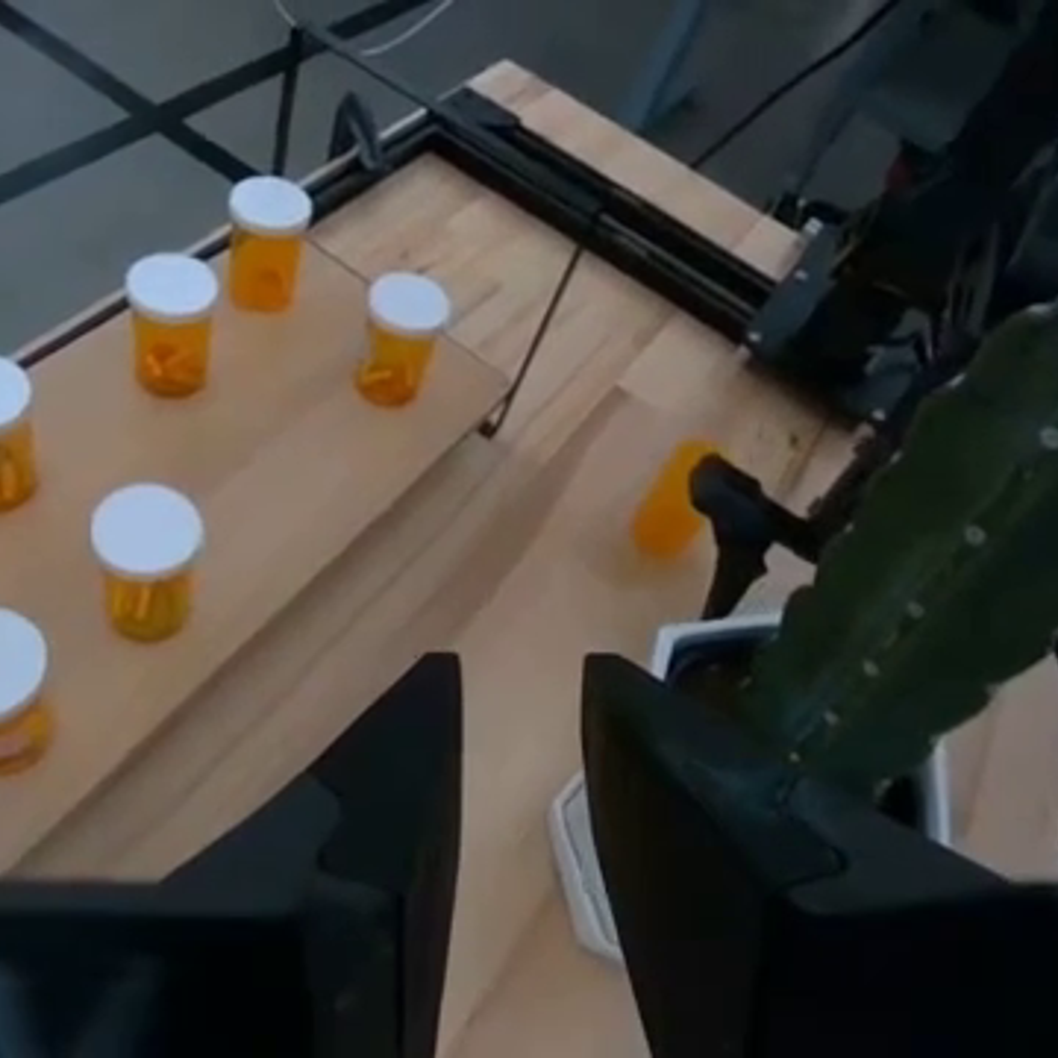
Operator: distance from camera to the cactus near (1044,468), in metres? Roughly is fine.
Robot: 0.23
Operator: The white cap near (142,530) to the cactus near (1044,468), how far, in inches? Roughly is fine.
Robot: 13
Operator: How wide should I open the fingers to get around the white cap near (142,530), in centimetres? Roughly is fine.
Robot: 4
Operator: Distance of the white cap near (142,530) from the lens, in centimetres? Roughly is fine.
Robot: 39
